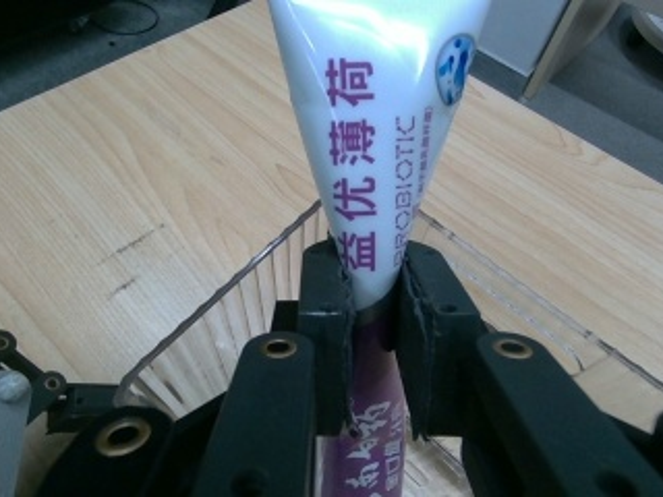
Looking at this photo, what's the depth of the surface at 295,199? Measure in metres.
~0.275 metres

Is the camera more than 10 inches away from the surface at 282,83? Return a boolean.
True

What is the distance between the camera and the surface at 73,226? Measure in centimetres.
~24.9 centimetres

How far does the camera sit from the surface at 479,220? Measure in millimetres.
~279 millimetres

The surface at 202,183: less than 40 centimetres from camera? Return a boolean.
True

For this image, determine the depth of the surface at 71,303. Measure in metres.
~0.224 metres

